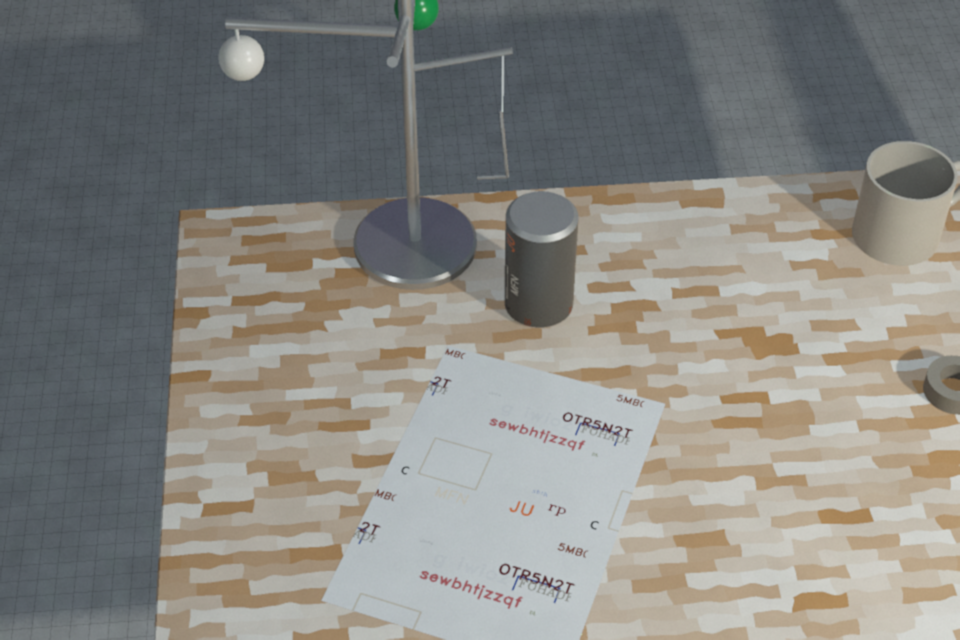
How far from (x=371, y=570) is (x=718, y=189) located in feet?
1.877

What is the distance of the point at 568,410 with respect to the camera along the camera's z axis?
1470 millimetres

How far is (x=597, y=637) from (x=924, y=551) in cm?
29.1

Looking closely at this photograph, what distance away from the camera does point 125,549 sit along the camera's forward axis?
7.522 ft

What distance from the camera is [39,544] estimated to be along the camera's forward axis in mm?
2299

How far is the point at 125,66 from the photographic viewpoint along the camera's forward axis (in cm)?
302.2

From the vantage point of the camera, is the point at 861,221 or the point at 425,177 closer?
the point at 861,221

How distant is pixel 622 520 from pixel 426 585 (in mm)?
178

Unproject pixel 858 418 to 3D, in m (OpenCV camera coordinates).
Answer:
(0.340, 0.089, 1.464)

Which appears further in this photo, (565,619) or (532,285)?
(532,285)

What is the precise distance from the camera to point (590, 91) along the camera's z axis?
2971 millimetres

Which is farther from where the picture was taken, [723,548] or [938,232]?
[938,232]

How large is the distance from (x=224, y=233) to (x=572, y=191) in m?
0.355

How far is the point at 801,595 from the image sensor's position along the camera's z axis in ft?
4.388

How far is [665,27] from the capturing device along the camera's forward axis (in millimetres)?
3099

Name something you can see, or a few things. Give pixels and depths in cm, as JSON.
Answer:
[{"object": "ball", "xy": [241, 58], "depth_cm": 142.3}]

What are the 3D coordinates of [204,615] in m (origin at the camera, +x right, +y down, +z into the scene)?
(-0.224, 0.241, 1.325)

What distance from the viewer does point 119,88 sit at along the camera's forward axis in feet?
9.773
